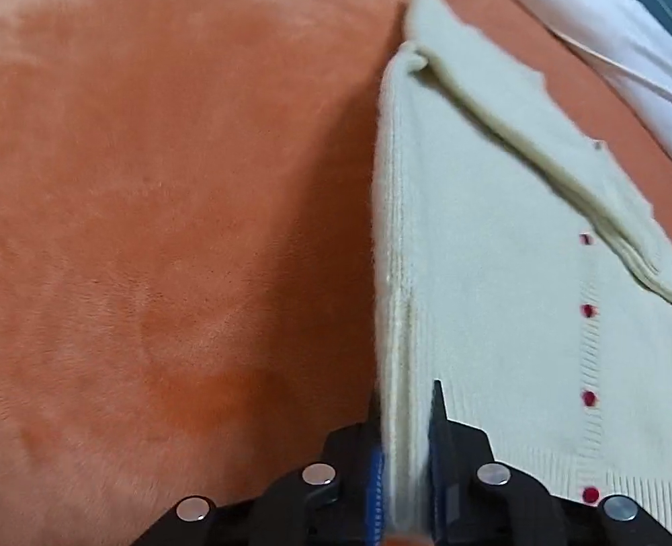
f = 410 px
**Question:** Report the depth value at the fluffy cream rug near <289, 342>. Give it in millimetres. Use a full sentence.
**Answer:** No fluffy cream rug in view, so I can't say.

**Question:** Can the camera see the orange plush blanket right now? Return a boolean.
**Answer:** True

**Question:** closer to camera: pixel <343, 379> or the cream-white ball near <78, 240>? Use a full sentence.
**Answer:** I'd need a view that shows the cream-white ball, and this one doesn't.

